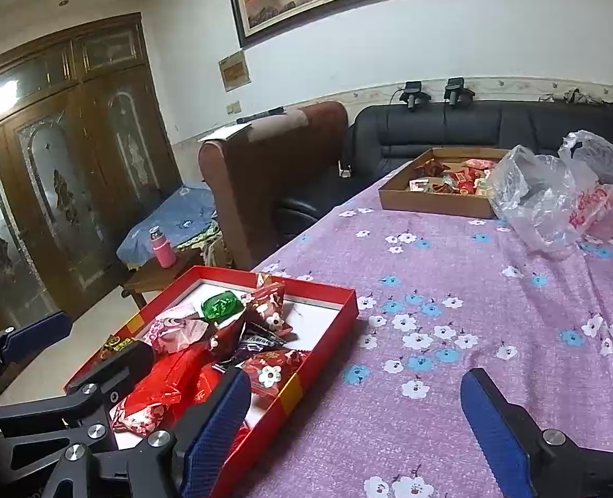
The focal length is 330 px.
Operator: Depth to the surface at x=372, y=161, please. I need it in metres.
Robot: 1.67 m
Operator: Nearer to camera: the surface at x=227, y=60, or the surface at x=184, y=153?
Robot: the surface at x=227, y=60
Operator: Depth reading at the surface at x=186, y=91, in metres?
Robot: 2.75 m
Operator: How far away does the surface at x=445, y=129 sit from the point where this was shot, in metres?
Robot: 1.41 m
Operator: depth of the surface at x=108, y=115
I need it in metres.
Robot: 2.55 m
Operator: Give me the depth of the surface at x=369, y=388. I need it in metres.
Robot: 0.24 m
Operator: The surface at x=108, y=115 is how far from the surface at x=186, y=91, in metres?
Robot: 0.81 m
